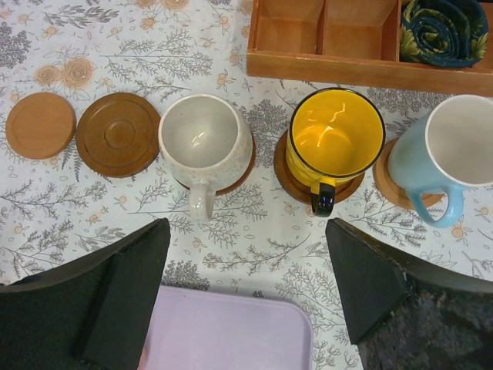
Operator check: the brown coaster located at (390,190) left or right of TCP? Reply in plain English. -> With respect to the fingers, the brown coaster located at (390,190) is located on the right.
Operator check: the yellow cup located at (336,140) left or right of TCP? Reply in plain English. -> With respect to the fingers, the yellow cup located at (336,140) is located on the right.
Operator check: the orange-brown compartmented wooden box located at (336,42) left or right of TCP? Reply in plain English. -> With respect to the fingers, the orange-brown compartmented wooden box located at (336,42) is located on the right.
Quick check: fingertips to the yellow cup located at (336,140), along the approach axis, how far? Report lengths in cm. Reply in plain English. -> The approach-axis offset between the TCP and the yellow cup located at (336,140) is 19.5 centimetres.
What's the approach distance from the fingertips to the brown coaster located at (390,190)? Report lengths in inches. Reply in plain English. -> The gripper's remaining advance to be level with the brown coaster located at (390,190) is 5.7 inches.
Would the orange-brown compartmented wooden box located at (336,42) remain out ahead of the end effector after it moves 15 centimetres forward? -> yes
